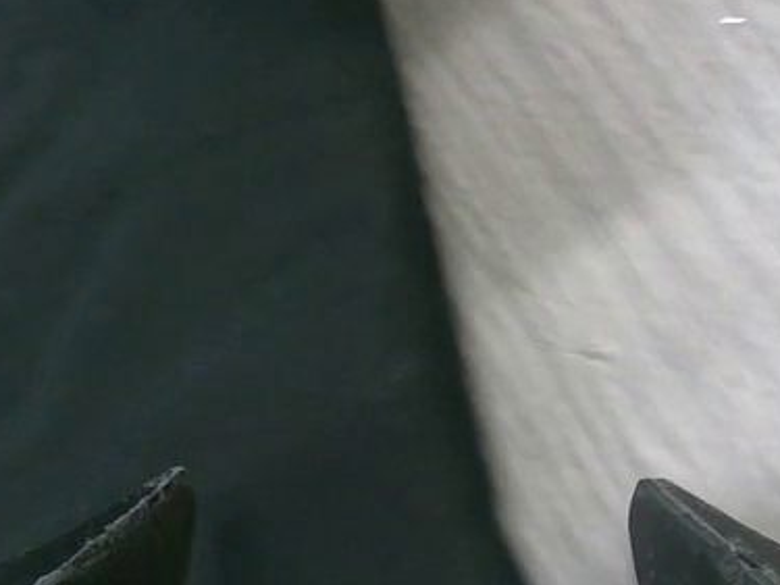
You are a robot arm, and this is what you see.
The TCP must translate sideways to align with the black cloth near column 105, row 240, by 3.2 in to the left.
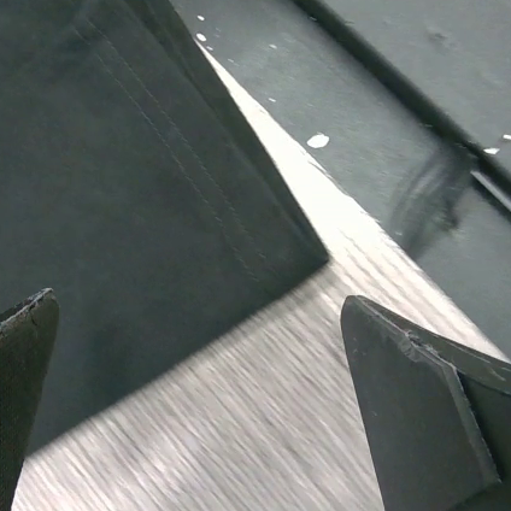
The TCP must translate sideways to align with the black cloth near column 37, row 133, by 2.7 in to the left.
